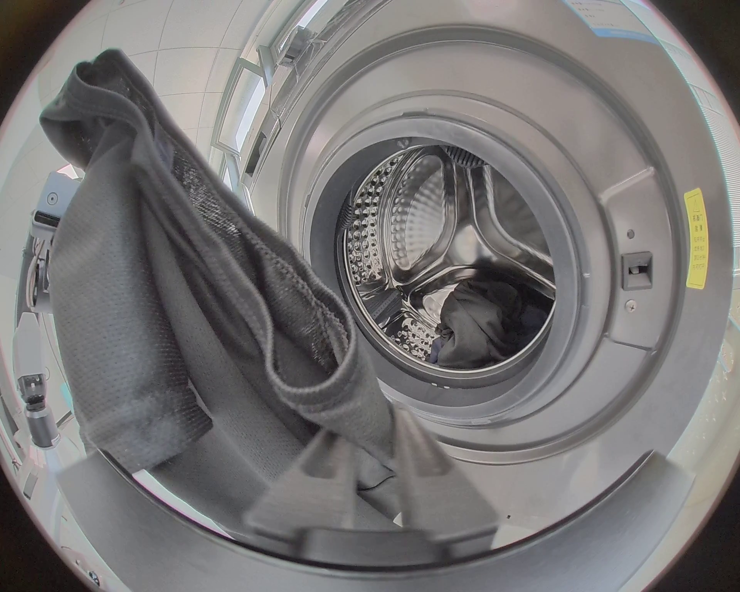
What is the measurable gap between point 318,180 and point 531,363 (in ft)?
0.946

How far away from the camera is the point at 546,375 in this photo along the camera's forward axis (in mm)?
111

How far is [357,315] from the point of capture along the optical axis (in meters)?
0.346

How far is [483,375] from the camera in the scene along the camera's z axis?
8.58 inches

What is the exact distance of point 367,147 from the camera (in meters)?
0.148

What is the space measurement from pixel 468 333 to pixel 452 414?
10.7 centimetres

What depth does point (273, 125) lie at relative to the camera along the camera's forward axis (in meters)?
0.209

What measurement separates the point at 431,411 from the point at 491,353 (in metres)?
0.107

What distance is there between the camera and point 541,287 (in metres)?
0.308

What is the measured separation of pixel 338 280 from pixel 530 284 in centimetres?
35.8

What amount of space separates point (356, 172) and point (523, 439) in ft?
1.081

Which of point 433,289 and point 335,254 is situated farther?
point 433,289

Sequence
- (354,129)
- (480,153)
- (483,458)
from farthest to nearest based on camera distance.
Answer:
(483,458), (354,129), (480,153)

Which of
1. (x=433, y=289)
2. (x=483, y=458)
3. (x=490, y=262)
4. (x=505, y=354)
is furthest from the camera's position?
(x=433, y=289)

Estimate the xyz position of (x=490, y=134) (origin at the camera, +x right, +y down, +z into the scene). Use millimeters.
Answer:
(72, -97, 88)

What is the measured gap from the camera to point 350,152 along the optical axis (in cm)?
15.8

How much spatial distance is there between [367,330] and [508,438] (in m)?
0.255

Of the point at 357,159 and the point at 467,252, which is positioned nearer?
the point at 357,159

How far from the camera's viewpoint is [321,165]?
0.192 meters

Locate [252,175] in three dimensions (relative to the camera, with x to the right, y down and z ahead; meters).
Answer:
(-0.224, -0.228, 0.311)

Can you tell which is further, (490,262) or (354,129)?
(490,262)

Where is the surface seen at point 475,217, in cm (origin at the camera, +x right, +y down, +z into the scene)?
(20.7, -15.6, 35.6)

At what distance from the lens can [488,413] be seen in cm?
16.0
